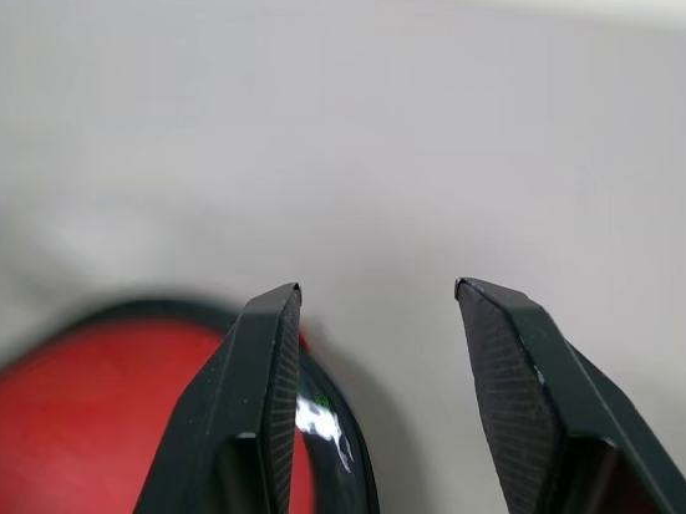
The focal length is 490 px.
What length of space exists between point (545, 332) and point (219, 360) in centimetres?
4.9

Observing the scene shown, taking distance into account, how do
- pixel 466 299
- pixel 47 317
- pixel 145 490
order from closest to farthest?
1. pixel 145 490
2. pixel 466 299
3. pixel 47 317

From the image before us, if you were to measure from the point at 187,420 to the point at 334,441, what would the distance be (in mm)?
110

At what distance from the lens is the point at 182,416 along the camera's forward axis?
0.066 meters

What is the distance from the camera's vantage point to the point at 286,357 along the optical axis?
0.254ft

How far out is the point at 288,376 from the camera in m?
0.077

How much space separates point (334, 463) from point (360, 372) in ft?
0.118

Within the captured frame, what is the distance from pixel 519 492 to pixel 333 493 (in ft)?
0.318

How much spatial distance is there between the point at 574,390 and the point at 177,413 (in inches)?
2.10

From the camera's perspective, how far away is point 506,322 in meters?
0.078

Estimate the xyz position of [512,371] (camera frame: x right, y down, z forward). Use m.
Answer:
(0.025, 0.017, 0.074)

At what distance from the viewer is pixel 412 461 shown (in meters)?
0.166

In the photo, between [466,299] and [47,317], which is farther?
[47,317]

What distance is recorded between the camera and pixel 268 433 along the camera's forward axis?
0.064 metres

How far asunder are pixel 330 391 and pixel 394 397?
0.024 m

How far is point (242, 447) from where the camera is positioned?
0.060m

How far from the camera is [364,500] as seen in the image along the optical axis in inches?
6.10

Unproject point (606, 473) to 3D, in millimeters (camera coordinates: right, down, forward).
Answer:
(33, 27, 61)

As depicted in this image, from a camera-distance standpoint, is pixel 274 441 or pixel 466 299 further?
pixel 466 299

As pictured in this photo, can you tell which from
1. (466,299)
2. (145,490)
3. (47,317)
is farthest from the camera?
(47,317)

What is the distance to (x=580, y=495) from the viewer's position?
0.064 metres

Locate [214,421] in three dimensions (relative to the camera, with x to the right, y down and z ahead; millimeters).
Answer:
(-16, 21, 62)
